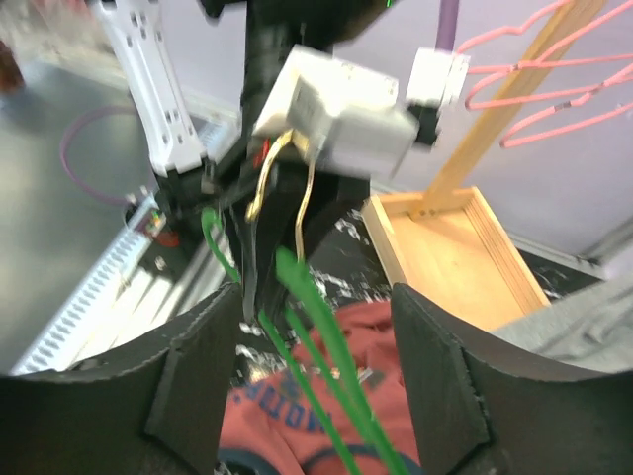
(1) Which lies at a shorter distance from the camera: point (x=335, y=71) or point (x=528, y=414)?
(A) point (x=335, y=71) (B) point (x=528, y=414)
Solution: (B) point (x=528, y=414)
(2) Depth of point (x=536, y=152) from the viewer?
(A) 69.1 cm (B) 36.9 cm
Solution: (A) 69.1 cm
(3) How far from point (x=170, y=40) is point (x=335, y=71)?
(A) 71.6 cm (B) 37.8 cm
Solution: (A) 71.6 cm
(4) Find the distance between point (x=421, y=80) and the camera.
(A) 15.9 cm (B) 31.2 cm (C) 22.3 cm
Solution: (A) 15.9 cm
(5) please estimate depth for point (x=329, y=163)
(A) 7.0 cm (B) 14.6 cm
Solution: (B) 14.6 cm
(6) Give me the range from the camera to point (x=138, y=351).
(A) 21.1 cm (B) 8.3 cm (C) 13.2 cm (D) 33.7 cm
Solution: (B) 8.3 cm
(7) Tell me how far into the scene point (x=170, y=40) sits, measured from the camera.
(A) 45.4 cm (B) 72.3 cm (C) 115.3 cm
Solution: (B) 72.3 cm
